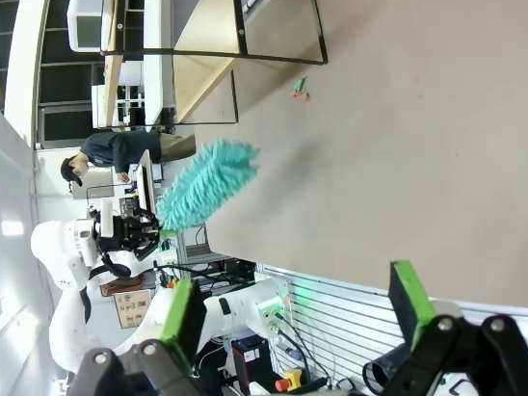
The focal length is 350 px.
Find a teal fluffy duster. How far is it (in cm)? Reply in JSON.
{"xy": [219, 173], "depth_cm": 55.4}
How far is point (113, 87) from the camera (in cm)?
51.9
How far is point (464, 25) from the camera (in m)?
0.34
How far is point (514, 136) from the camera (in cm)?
31.1
